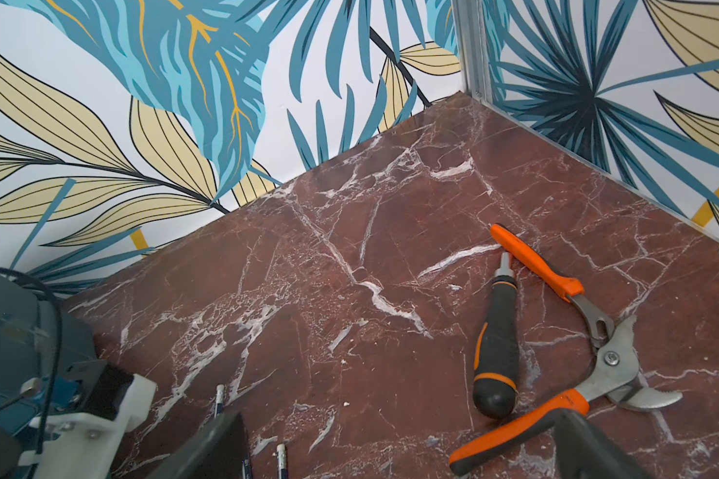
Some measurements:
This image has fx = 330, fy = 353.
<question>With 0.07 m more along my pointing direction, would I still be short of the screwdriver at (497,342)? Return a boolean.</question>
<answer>True</answer>
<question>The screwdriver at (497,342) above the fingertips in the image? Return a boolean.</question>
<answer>True</answer>
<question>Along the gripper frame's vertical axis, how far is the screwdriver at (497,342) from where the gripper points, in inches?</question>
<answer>4.0 down</answer>
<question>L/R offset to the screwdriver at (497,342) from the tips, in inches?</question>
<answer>3.2 to the right</answer>
